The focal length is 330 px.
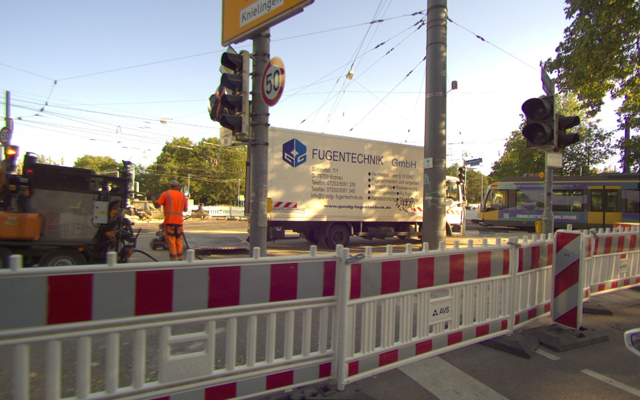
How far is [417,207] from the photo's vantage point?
37.6 feet

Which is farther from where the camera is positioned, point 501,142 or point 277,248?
point 501,142

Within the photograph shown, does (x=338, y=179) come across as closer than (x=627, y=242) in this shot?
No

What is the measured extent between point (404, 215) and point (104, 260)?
28.2 feet

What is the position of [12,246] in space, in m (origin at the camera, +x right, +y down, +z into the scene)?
(-5.03, 0.69, 5.32)

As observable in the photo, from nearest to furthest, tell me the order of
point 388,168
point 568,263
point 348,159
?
point 568,263 → point 348,159 → point 388,168

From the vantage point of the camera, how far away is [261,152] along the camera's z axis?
4.63m

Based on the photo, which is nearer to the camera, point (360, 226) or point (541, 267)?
point (541, 267)

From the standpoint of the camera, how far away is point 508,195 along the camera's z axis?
2078cm

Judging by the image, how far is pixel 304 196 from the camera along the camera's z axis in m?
9.56

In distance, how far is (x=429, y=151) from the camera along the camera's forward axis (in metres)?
9.63

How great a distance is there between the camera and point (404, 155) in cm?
1112

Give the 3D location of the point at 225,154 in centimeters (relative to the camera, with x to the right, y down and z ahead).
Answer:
(-2226, -1059, 7519)

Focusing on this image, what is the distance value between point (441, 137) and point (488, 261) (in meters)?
7.06

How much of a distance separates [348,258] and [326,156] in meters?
3.30

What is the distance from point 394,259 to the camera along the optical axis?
793 cm

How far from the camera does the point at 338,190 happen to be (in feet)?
33.0

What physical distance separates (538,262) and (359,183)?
6.78m

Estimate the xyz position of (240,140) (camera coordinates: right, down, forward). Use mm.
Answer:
(-1182, -857, 4718)

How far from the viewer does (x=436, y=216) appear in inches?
380

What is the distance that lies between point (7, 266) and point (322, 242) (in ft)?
23.3

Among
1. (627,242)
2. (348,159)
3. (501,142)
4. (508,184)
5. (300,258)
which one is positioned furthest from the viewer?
(501,142)

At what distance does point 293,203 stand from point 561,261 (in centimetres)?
676
